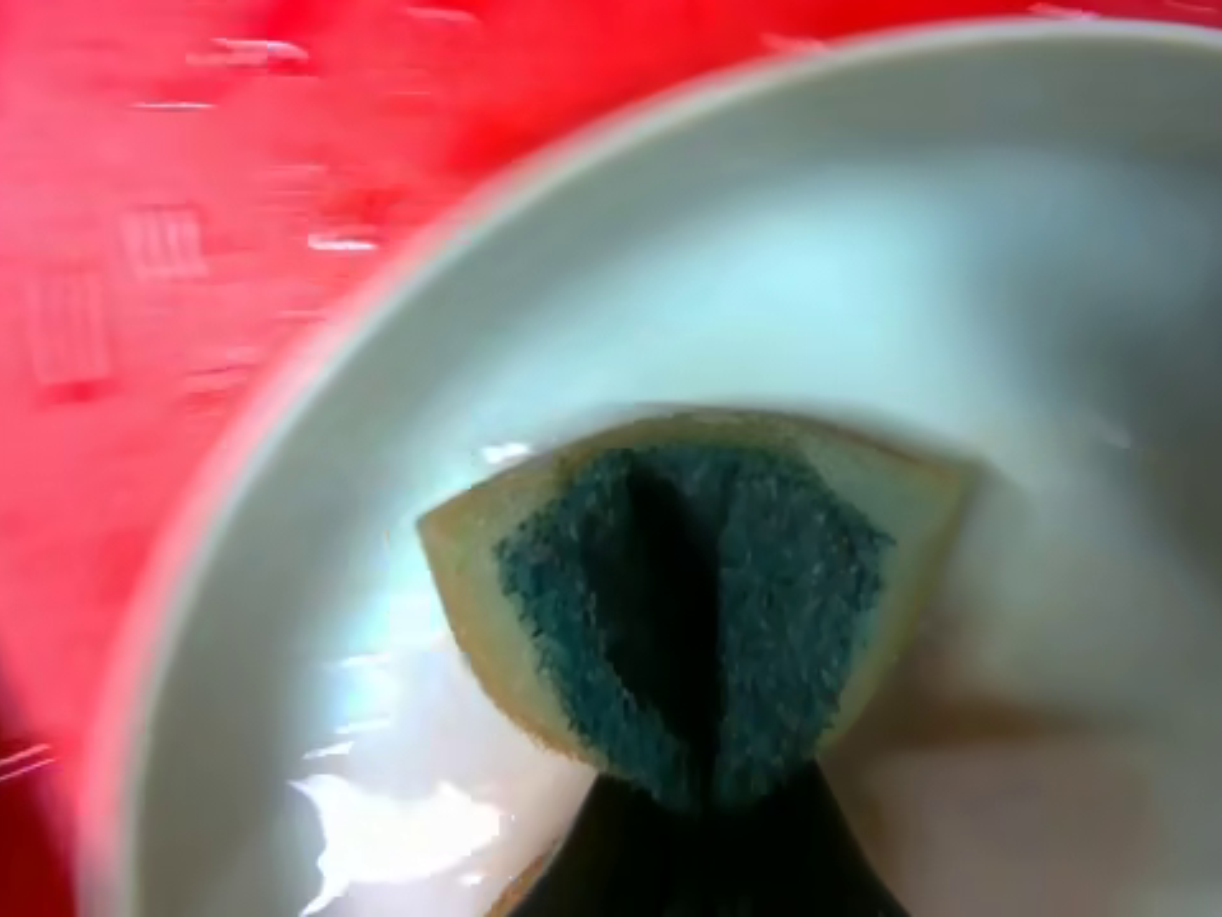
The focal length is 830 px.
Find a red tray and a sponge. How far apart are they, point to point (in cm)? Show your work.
Red tray: at (182, 156), depth ≈ 8.7 cm
Sponge: at (683, 571), depth ≈ 8.5 cm
Difference in the image plane ≈ 6.9 cm
Depth difference = 8.7 - 8.5 = 0.2 cm
Total distance = √(difference in the image plane² + depth difference²) = √(6.9² + 0.2²) = 6.9 cm
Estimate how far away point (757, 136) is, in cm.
8.3
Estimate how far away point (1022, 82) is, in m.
0.08
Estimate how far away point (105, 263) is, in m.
0.09
